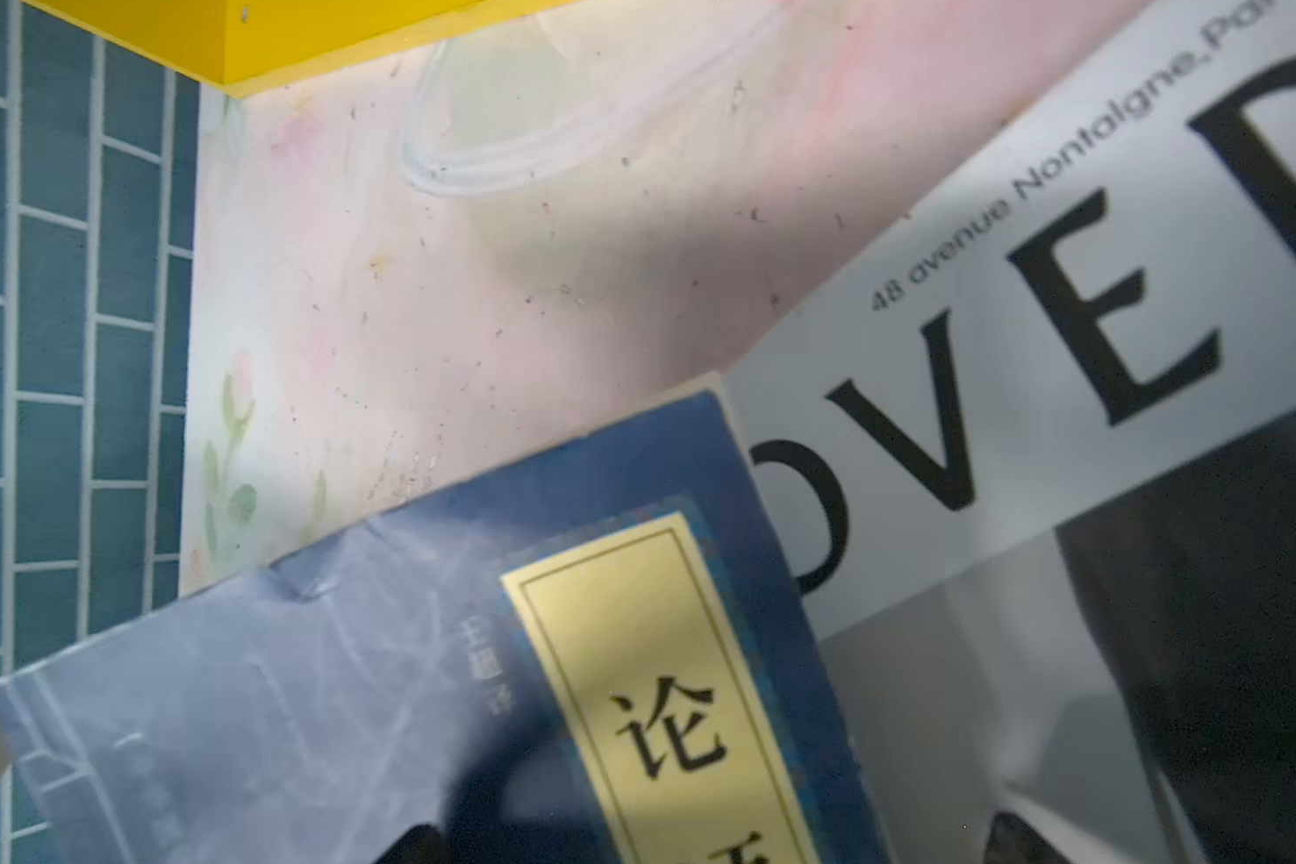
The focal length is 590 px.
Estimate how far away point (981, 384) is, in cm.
11.0
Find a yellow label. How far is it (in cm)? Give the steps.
Pixel: (619, 605)
Endpoints: (608, 825), (780, 755)
Apparent size = sqrt((780 - 608)**2 + (825 - 755)**2) = 186 px
True size ~ 2.8 cm
Depth = focal length * true size / apparent size = 590 * 2.8 / 186 = 8.9 cm
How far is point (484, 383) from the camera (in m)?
0.262
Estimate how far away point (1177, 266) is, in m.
0.094
